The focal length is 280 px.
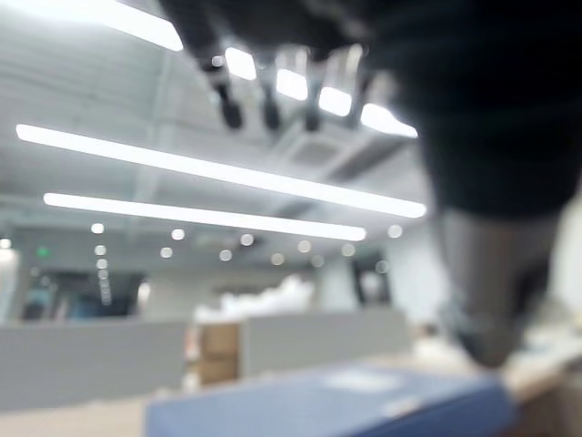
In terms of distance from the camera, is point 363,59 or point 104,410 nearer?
point 363,59

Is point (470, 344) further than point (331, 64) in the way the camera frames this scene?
Yes

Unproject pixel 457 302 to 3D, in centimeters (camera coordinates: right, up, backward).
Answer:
(7.5, -3.2, -13.4)

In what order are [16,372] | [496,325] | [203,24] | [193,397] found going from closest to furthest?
[203,24], [496,325], [193,397], [16,372]

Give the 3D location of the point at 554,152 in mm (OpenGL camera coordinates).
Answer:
(75, 24, -83)

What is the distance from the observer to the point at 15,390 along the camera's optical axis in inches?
31.35

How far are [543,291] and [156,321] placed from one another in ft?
3.653

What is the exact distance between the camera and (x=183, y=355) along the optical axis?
3.502 ft

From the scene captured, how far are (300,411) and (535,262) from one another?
6.86 inches

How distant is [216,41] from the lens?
86mm

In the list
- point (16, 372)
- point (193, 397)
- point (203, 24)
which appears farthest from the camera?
point (16, 372)

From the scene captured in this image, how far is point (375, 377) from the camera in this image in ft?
0.954

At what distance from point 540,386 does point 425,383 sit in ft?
0.860

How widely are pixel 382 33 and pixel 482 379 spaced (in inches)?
10.98

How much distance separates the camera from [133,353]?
968 millimetres

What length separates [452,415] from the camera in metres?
0.198

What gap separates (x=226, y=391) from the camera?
27.9 centimetres

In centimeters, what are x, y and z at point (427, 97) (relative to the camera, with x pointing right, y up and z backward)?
(3.9, 4.1, -8.6)

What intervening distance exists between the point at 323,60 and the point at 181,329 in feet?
3.735

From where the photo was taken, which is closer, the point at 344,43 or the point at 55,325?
the point at 344,43

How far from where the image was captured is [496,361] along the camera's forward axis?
0.142 m

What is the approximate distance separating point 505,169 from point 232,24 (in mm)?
92

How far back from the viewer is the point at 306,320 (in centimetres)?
130.9
